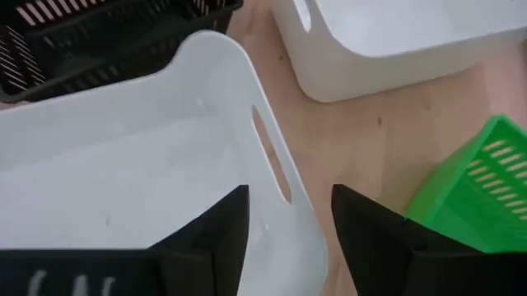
**Would you be wrong to say the black basket seen at 81,44 is in neither the centre nor the right of the picture?**
no

**Nudging the black basket seen at 81,44 so it sits nearer the image's vertical centre line means moving it which way, right or left?**
right

